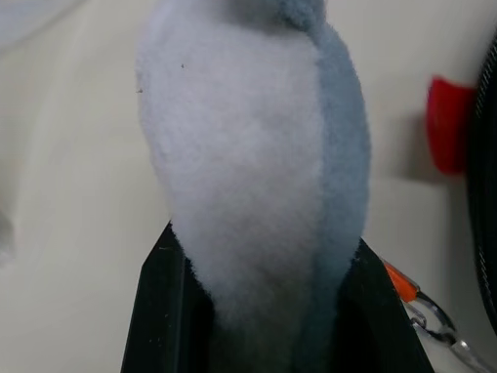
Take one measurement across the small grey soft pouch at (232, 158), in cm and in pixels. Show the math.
Real size ≈ 3.4 cm
Opposite edges: (158, 179), (366, 123)
Apparent size = √((366 − 158)² + (179 − 123)²) = 215 px
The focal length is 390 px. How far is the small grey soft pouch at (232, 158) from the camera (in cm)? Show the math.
Distance from the camera = focal length × real size ÷ apparent size = 390 × 3.4 ÷ 215 = 6.2 cm
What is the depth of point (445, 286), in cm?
9.8
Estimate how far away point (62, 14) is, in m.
0.295
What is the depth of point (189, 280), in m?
0.061
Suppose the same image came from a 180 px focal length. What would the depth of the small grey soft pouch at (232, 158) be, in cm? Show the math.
Distance from the camera = focal length × real size ÷ apparent size = 180 × 3.4 ÷ 215 = 2.8 cm
